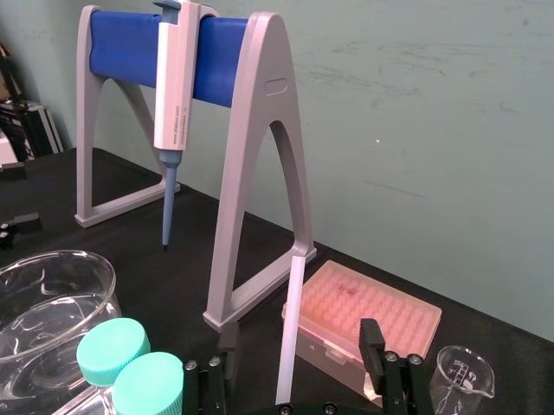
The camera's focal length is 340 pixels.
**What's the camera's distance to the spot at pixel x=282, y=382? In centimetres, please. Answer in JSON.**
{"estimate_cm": 16.6}

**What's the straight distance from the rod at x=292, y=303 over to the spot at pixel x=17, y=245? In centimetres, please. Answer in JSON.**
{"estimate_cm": 45.3}

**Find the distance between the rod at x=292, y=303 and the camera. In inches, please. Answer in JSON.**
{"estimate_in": 6.7}

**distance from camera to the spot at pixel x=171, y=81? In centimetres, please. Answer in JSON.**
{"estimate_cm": 28.4}

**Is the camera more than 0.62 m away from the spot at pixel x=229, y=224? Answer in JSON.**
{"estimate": false}

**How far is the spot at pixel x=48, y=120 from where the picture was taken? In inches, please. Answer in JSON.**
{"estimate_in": 56.0}

